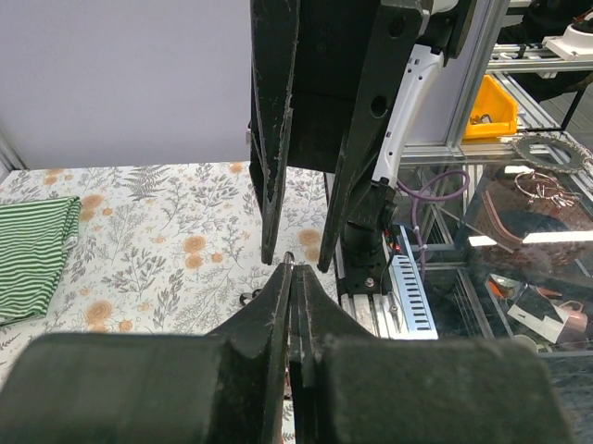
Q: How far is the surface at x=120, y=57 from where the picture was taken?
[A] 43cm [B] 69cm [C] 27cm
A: B
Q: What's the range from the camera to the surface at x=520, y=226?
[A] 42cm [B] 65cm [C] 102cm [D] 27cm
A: B
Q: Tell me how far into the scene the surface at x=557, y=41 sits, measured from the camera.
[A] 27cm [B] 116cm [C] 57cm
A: B
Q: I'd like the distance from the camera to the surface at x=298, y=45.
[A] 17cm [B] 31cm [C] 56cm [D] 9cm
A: A
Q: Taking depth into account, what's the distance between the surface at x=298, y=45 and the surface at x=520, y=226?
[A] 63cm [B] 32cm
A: A
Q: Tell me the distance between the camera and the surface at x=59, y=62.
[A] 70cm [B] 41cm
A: A
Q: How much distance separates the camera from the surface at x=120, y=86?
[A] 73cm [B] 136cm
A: A
